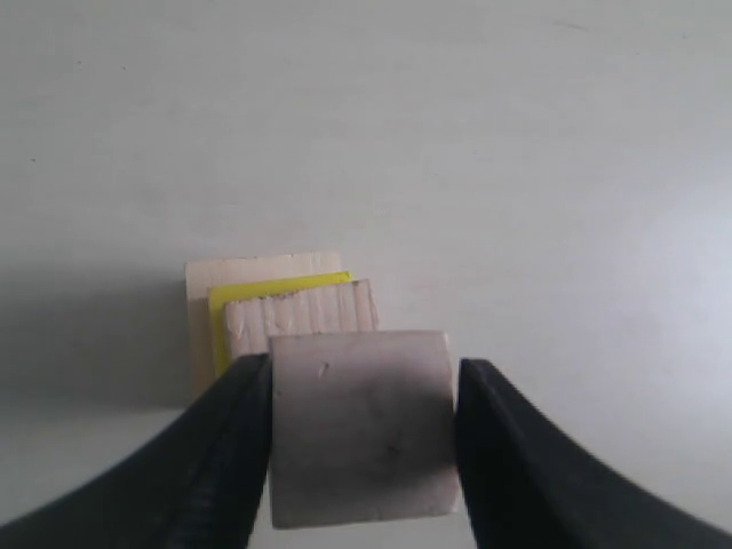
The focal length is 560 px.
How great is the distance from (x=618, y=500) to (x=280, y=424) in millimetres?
64

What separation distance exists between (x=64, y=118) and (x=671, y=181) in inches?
18.12

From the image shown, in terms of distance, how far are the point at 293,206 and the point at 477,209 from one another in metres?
0.139

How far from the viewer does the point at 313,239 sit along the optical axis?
0.385m

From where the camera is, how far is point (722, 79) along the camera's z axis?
0.509m

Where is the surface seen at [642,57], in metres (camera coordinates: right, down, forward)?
(0.239, -0.164, 0.488)

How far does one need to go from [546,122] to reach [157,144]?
0.294 meters

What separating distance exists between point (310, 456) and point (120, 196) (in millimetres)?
320

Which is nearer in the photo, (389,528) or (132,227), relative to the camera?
(389,528)

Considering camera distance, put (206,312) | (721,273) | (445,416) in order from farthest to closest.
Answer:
(721,273), (206,312), (445,416)

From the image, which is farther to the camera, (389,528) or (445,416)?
(445,416)

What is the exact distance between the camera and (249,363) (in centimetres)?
11.0

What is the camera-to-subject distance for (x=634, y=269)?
450 mm

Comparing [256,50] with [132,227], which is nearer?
[132,227]

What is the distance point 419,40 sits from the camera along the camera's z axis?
0.434 metres

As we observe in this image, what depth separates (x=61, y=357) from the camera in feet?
1.091

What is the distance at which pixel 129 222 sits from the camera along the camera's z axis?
0.355 m

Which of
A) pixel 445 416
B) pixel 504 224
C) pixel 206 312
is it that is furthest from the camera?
pixel 504 224

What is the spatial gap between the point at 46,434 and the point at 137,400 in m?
0.050

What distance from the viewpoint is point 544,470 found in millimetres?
76

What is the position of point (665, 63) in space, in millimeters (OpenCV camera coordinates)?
(261, -161, 494)

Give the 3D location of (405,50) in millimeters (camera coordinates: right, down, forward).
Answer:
(31, -150, 429)

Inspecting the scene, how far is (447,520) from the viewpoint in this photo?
0.063 m
